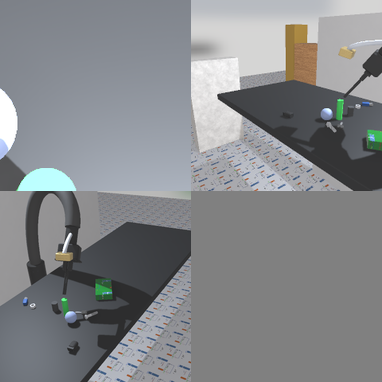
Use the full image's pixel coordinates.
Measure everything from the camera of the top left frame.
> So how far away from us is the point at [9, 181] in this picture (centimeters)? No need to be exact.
22
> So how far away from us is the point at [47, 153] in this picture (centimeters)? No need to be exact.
23
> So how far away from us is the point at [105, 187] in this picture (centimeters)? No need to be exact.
23
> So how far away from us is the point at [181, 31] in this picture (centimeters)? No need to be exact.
26
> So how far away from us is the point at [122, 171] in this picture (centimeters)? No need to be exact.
23
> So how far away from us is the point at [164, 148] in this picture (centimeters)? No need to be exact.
24
